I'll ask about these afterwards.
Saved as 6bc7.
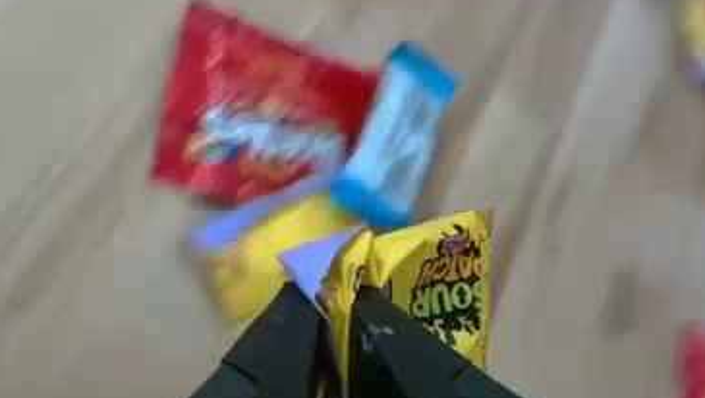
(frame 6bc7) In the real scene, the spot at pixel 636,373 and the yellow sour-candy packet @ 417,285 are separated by 227 millimetres, point to point.
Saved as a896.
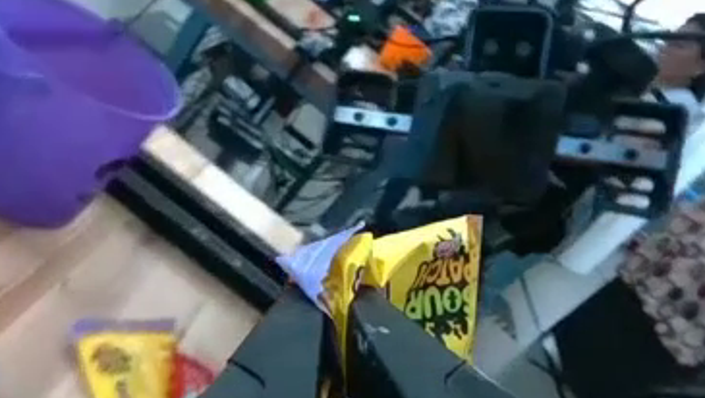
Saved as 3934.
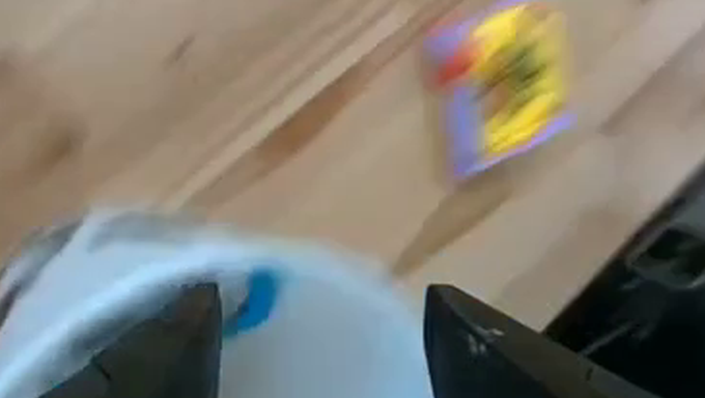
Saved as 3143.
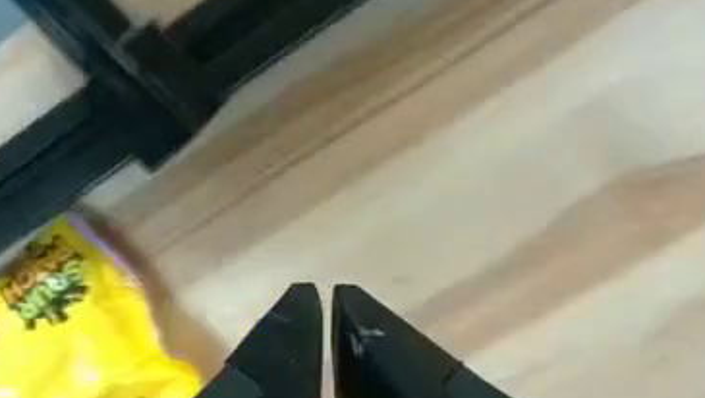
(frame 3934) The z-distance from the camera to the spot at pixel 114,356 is 72 millimetres.
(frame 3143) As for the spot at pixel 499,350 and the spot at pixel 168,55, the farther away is the spot at pixel 499,350.
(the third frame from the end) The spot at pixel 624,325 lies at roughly 3555 millimetres from the camera.
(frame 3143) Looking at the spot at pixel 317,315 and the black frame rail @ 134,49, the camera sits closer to the spot at pixel 317,315.
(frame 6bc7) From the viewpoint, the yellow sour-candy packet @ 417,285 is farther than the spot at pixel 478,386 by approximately 52 millimetres.
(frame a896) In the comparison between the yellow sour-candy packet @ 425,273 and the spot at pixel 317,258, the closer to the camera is the spot at pixel 317,258.
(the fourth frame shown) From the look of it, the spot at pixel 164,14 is 141 millimetres from the camera.
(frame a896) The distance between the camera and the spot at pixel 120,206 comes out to 504 millimetres.
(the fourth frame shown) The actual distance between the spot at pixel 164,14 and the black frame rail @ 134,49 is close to 20 millimetres.
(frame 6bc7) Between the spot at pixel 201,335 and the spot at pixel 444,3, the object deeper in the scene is the spot at pixel 444,3.
